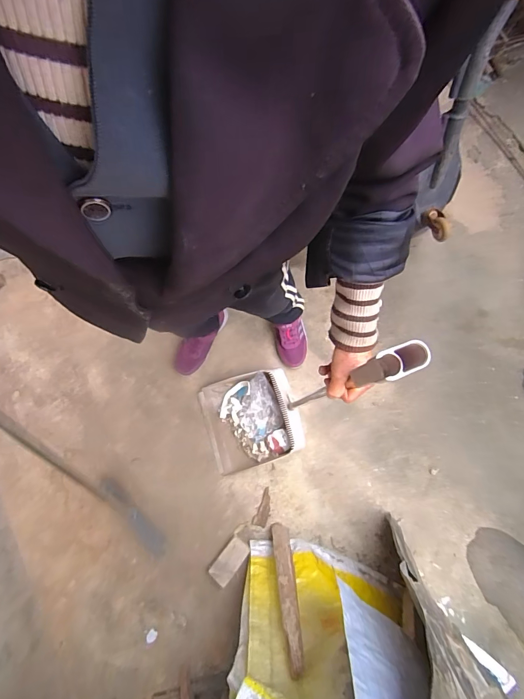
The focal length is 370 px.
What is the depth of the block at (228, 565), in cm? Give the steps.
Edge pixels: (244, 541), (214, 581)
Real span ≈ 13.4 cm
Apparent span = √((244 - 214)² + (581 - 541)²) = 50 px
Distance from the camera = focal length × real span / apparent span = 370 × 13.4 / 50 = 99.2 cm
